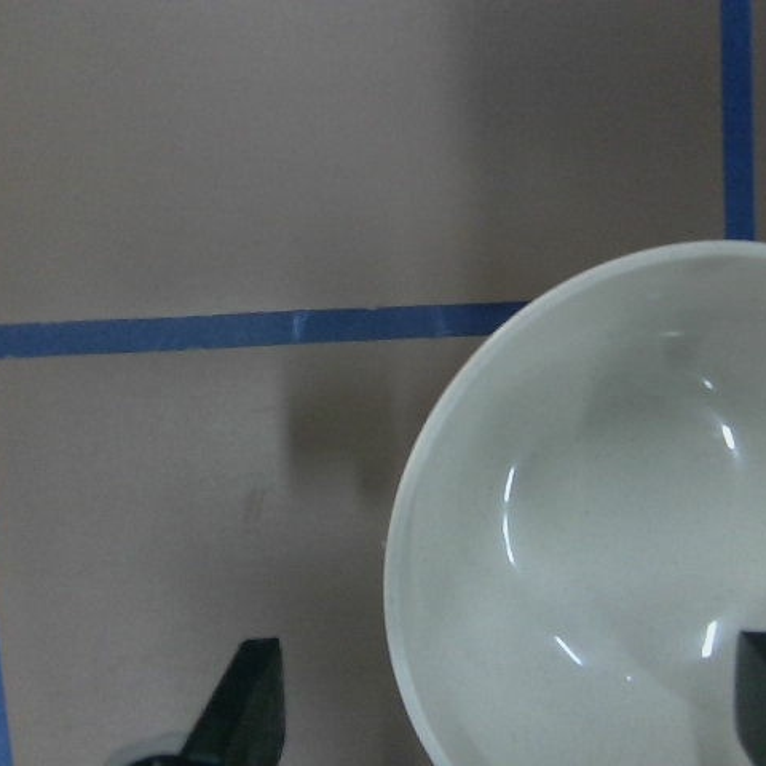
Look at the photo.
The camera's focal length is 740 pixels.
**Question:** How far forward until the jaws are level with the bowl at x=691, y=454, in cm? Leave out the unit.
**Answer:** 7.6

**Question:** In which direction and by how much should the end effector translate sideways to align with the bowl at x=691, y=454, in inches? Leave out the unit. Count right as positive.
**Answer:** 2.5

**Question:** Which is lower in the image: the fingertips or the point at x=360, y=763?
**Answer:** the point at x=360, y=763

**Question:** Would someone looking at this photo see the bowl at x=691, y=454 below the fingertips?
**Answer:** no

